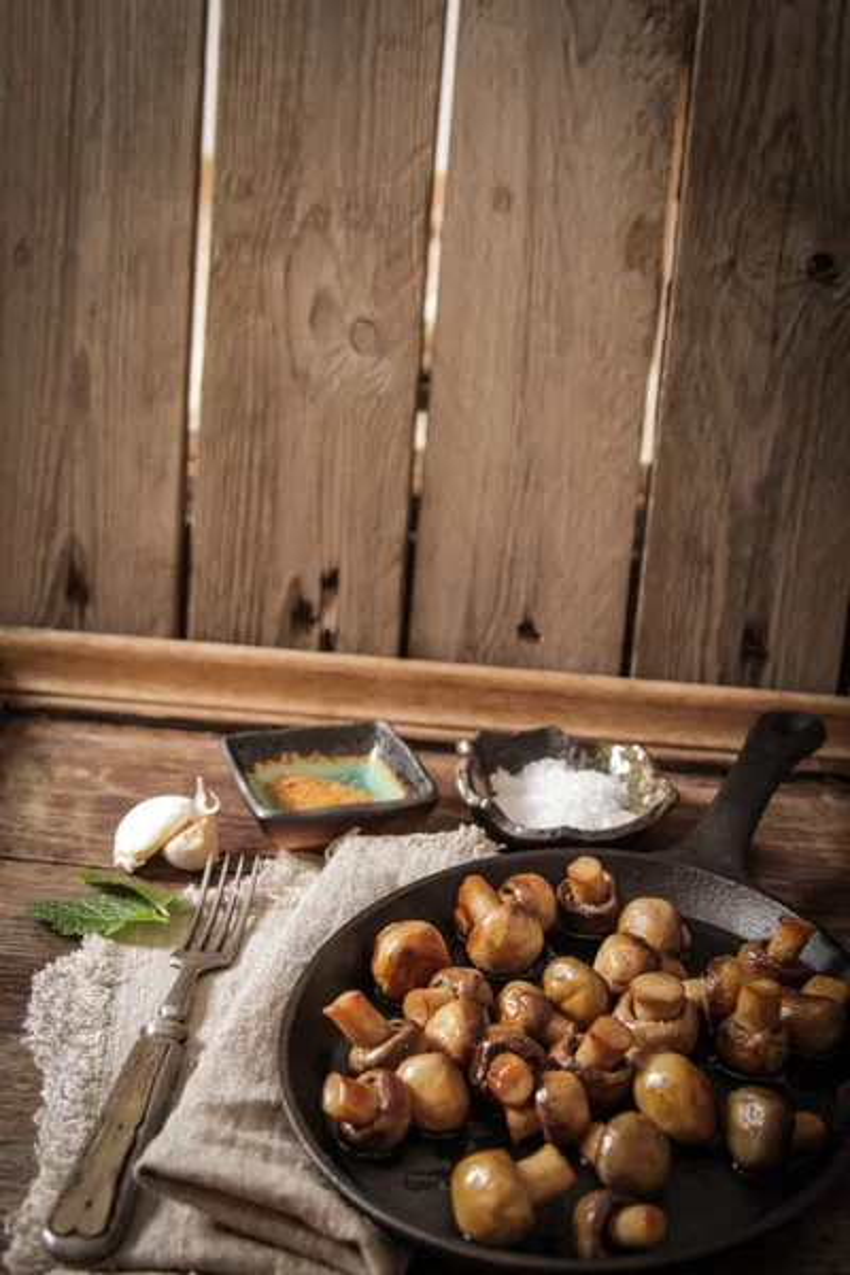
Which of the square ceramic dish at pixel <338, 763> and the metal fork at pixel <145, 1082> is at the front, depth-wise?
Of the metal fork at pixel <145, 1082> and the square ceramic dish at pixel <338, 763>, the one nearer the lens is the metal fork.
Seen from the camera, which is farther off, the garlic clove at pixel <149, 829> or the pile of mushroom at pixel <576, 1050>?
Seen from the camera, of the garlic clove at pixel <149, 829> and the pile of mushroom at pixel <576, 1050> the further one is the garlic clove.
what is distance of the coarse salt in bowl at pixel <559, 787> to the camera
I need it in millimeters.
In camera coordinates, the coarse salt in bowl at pixel <559, 787> has a depth of 962 millimeters.
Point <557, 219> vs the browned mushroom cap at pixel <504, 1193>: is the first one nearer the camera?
No.
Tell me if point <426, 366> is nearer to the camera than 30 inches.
No.
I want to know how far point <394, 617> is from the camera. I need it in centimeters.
Seen from the camera, point <394, 617> lies at a depth of 107.5 centimeters.
